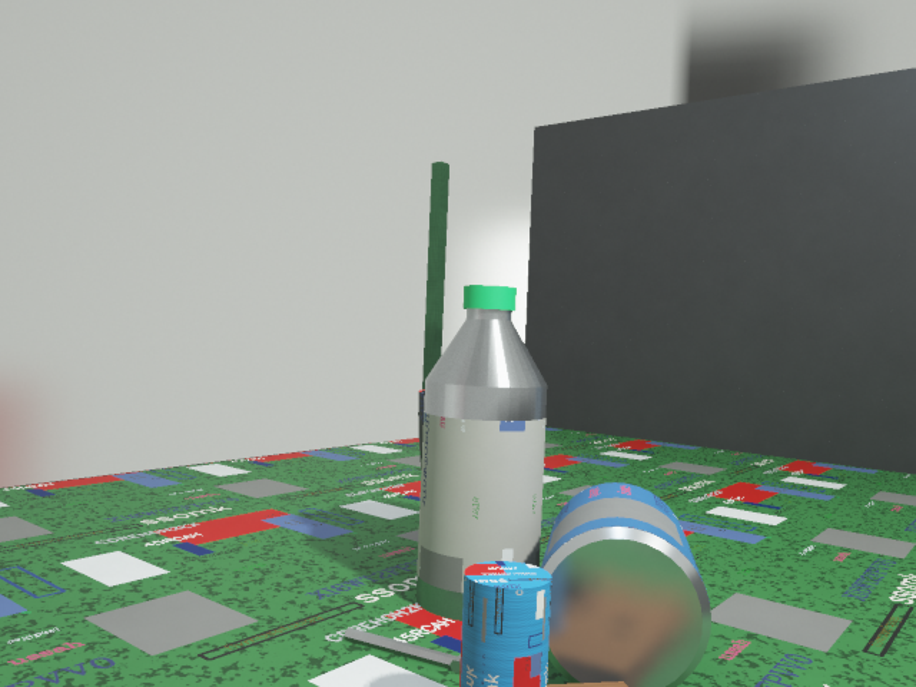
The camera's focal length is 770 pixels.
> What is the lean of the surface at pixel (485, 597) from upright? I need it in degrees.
0°.
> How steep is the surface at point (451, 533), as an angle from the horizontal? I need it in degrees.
90°.
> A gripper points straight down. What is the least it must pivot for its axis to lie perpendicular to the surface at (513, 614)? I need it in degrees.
90°.
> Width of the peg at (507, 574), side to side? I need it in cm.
3.2 cm.
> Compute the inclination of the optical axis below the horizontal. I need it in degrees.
1°.
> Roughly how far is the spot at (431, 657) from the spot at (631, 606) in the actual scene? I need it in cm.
9.7 cm.
